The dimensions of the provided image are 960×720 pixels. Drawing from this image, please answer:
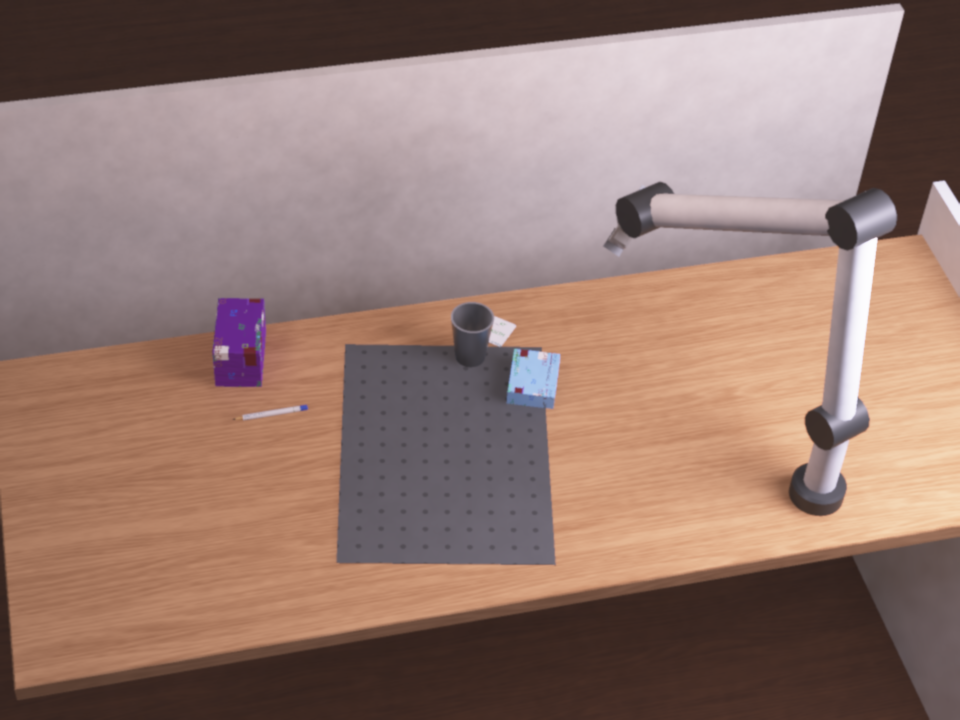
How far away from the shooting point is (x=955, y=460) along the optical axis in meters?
2.66

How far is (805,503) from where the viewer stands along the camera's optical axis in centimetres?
255.7

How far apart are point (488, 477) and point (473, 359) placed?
21.7 centimetres

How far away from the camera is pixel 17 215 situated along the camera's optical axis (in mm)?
2856

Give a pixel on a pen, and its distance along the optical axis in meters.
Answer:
(272, 412), 2.649 meters

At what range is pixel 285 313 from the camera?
3.15 metres

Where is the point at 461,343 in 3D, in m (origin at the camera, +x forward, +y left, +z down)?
(2.699, 0.028, -0.025)

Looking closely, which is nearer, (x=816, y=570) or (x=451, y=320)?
(x=451, y=320)

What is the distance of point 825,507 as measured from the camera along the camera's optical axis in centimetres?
255.3

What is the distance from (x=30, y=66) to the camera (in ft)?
14.49

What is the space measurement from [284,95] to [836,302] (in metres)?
0.96

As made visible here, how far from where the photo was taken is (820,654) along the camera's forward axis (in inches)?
131.06

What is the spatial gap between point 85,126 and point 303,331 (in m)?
0.46

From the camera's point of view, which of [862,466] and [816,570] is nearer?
[862,466]

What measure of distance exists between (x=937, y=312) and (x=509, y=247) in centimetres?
75.1

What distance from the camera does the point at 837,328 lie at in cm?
235.5

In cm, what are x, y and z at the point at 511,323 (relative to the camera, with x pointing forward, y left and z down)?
(280.7, -4.9, -5.7)

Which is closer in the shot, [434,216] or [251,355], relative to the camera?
[251,355]

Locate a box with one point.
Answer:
[533,378]
